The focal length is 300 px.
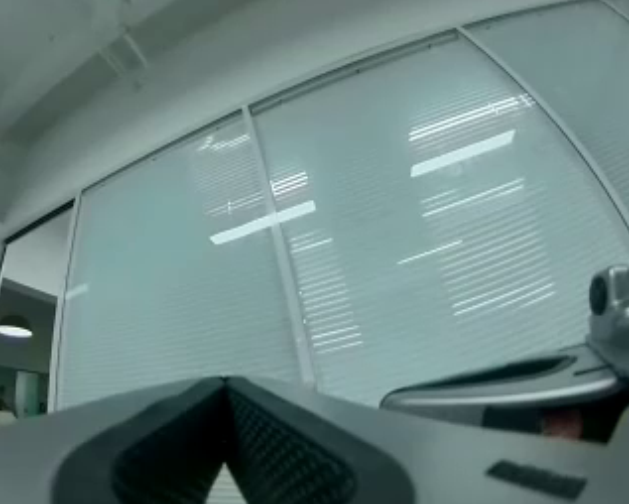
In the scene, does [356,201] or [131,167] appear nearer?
[356,201]

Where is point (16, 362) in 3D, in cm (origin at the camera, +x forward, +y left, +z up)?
(320.0, 470.1, -198.7)

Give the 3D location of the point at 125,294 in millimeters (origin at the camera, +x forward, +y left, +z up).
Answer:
(936, 672, -168)

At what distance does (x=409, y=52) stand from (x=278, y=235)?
908 mm

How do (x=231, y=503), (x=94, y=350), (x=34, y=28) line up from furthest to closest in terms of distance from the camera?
1. (x=34, y=28)
2. (x=94, y=350)
3. (x=231, y=503)

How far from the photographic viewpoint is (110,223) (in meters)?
1.083

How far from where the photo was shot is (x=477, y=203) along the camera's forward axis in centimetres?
83.0

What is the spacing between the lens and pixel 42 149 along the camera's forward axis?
1.461m

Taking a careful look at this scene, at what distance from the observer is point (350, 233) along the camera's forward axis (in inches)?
34.03

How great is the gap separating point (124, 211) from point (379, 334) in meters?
1.089

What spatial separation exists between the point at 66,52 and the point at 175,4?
740mm

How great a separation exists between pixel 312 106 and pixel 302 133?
14.2cm

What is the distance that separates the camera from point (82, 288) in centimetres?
98.7

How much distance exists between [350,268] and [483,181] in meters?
0.461

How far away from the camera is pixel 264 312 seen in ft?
2.714

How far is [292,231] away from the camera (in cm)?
89.9

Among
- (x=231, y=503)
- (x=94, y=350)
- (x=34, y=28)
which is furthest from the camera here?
(x=34, y=28)

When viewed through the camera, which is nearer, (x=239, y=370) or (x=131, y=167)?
(x=239, y=370)

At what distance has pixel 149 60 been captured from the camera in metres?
1.502

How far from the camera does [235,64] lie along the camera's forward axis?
1257 mm

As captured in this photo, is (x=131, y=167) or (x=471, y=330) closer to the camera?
(x=471, y=330)

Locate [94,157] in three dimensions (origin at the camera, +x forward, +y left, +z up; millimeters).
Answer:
(1249, 1143, 510)

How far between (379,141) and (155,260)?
0.871 m
